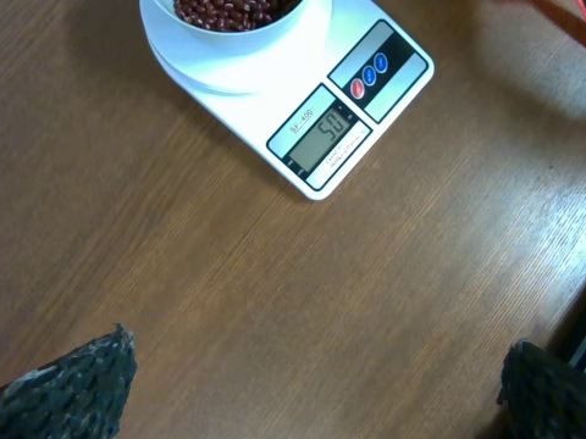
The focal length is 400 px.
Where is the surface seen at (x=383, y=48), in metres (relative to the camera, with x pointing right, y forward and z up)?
(0.073, 0.312, 0.137)

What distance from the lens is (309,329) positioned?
1.030ft

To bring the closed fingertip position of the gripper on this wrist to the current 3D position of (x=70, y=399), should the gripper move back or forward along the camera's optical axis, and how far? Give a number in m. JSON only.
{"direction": "back", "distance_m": 0.019}

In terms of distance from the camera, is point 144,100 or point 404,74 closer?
point 404,74

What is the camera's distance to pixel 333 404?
1.011ft

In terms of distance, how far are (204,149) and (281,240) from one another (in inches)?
3.84

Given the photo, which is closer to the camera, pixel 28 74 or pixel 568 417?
pixel 568 417

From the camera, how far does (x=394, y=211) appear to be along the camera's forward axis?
320mm

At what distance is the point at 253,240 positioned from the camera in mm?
322

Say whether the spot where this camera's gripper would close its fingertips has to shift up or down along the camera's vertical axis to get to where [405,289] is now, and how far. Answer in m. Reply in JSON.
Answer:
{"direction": "down", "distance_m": 0.023}

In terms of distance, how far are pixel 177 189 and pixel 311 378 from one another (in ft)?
0.60

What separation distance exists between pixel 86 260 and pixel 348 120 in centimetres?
23.4

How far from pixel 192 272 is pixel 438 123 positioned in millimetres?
237

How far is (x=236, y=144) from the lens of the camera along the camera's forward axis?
0.33m

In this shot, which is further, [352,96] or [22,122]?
[22,122]

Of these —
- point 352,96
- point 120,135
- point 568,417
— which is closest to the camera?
point 568,417

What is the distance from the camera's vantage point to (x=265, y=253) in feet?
1.05

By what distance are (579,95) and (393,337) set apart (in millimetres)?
265

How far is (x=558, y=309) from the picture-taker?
1.016 ft

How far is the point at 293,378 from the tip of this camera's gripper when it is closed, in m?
0.23

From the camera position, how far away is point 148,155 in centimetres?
33.1

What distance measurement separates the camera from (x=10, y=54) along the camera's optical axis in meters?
0.34

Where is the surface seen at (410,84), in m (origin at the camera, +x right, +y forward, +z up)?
(0.095, 0.313, 0.109)

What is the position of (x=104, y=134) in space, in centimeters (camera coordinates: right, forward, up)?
(-15.2, 33.3, 6.9)

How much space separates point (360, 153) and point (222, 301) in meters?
0.16

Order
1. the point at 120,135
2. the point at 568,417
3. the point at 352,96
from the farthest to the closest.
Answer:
the point at 120,135
the point at 352,96
the point at 568,417

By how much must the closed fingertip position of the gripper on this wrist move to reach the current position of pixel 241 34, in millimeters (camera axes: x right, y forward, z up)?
(-39, 156, 149)
